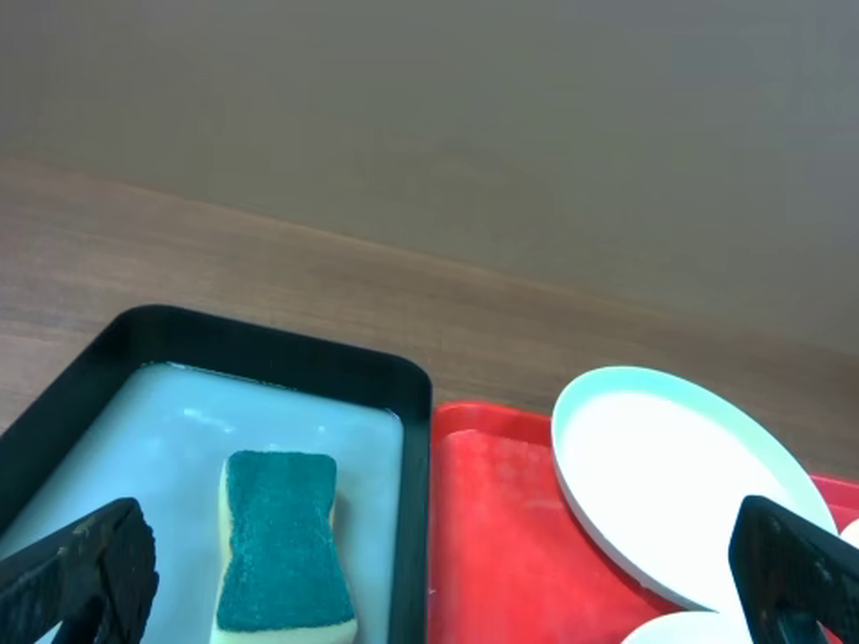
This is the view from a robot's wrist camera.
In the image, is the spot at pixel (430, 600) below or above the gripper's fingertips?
Below
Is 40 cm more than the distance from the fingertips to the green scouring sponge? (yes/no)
Yes
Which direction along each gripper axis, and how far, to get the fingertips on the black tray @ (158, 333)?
Left by 17.4 cm, down by 8.9 cm, forward by 24.4 cm
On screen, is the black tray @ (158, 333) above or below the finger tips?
Above
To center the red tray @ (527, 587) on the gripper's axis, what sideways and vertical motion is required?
Right by 4.3 cm, down by 18.0 cm
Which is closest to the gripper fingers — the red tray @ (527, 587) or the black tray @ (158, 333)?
The red tray
